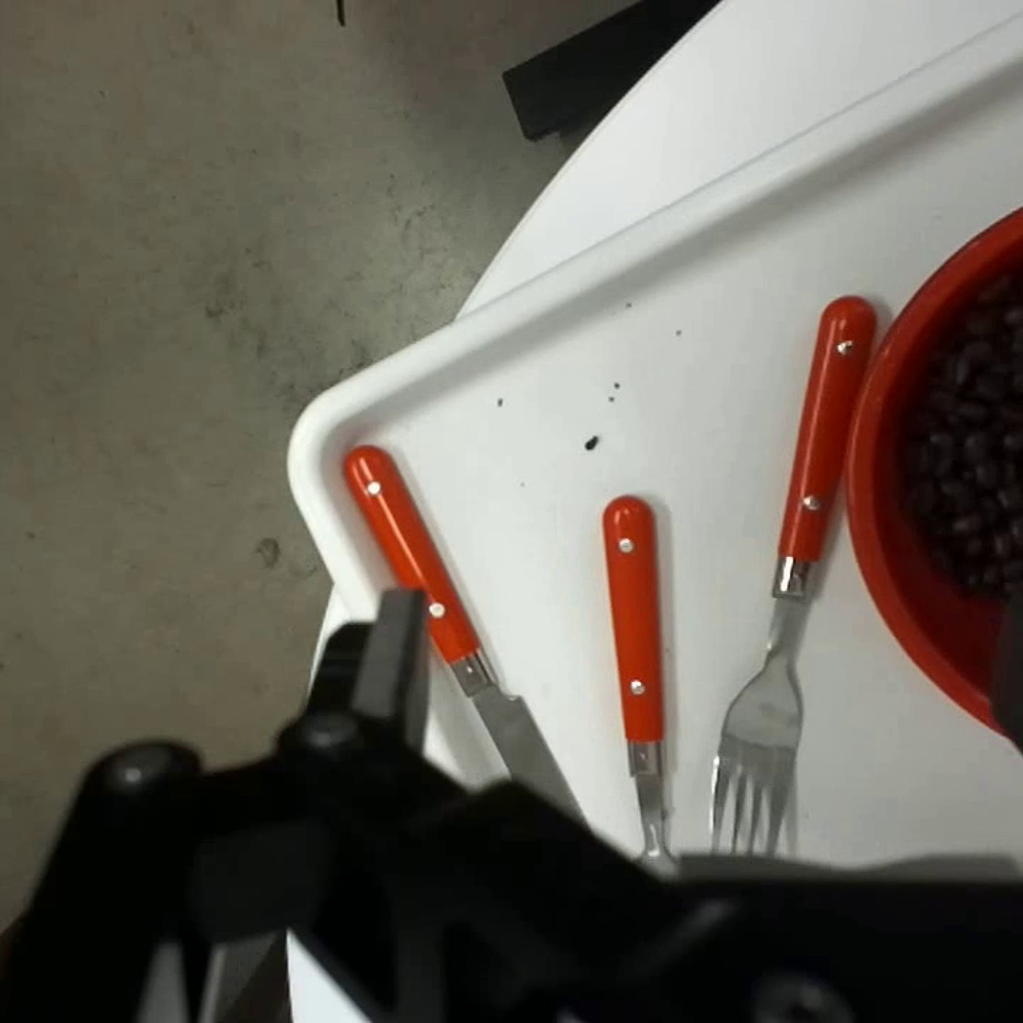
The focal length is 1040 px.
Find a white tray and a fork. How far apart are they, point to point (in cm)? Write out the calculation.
White tray: pixel (641, 353), depth ~ 36.0 cm
Fork: pixel (760, 729), depth ~ 36.2 cm
Offset in the image plane ~ 13.7 cm
Depth offset = 36.2 - 36.0 = 0.2 cm
Distance = sqrt(offset in the image plane**2 + depth offset**2) = sqrt(13.7**2 + 0.2**2) = 13.7 cm
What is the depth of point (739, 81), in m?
0.341
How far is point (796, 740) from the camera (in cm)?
35.9
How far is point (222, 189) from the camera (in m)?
1.213
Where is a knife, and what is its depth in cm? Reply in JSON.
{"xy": [375, 485], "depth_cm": 37.9}
